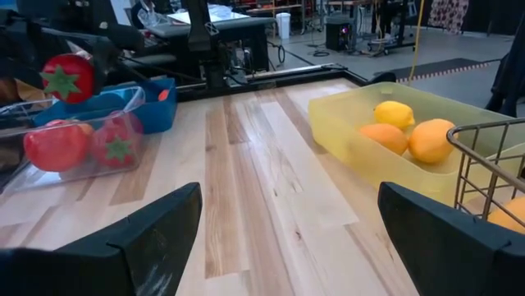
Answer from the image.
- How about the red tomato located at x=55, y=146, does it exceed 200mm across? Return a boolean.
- false
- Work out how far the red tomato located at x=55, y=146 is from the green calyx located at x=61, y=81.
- 9.6cm
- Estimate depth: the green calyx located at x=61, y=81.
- 37.6cm
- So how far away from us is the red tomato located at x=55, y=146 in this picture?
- 39.2cm
